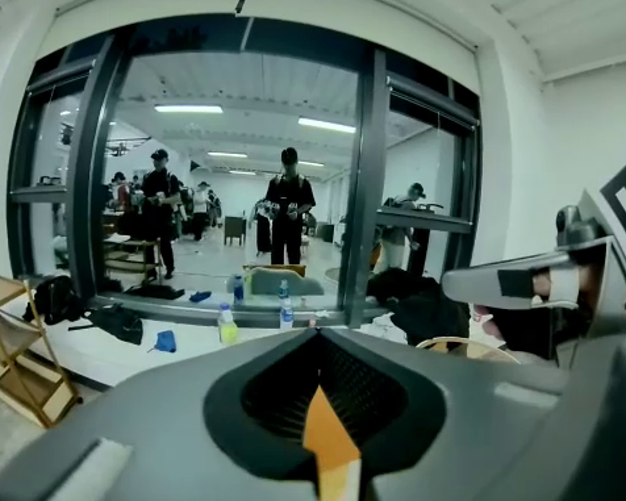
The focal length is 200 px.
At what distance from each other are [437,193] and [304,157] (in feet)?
11.30

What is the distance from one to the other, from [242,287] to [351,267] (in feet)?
2.29

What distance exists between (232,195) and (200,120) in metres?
1.69

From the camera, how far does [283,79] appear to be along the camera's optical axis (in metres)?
2.06

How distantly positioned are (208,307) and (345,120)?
3070 millimetres

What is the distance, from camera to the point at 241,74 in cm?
194.4

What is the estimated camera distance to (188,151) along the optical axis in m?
3.79

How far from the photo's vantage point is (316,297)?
1412 millimetres

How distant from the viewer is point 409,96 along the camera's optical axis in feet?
2.90

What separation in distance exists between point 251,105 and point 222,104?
0.45m

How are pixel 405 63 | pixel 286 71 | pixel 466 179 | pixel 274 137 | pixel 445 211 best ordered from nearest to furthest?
pixel 405 63 < pixel 466 179 < pixel 445 211 < pixel 286 71 < pixel 274 137

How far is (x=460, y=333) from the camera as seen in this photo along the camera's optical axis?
0.90m

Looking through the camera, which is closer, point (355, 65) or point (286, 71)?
point (355, 65)

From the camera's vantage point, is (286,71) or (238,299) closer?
(238,299)

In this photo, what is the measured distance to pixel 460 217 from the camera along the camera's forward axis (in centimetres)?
121.8

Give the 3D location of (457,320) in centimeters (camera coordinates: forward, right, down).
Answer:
(91.9, 77.8, 39.3)

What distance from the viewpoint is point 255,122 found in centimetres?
321.3

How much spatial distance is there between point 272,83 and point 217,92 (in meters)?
0.88

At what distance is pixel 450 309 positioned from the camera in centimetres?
94.6

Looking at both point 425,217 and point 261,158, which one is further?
point 261,158

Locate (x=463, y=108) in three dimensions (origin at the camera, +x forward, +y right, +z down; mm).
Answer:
(934, 991, -931)

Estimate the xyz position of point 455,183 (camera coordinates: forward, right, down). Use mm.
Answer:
(1224, 1049, -485)

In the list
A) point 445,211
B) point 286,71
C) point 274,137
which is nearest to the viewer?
point 445,211
